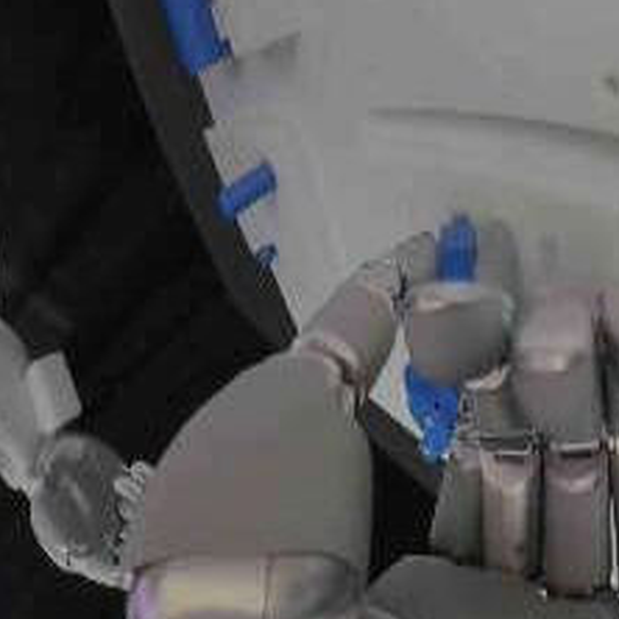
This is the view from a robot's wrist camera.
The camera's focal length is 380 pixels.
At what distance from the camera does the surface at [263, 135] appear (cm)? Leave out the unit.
23.9

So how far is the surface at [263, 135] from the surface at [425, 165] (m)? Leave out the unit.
0.131

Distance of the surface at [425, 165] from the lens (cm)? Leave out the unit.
14.1

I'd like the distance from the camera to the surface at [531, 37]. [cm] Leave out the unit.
8.2

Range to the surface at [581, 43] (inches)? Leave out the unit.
2.8

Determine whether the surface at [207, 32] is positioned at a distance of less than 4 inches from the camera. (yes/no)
No.

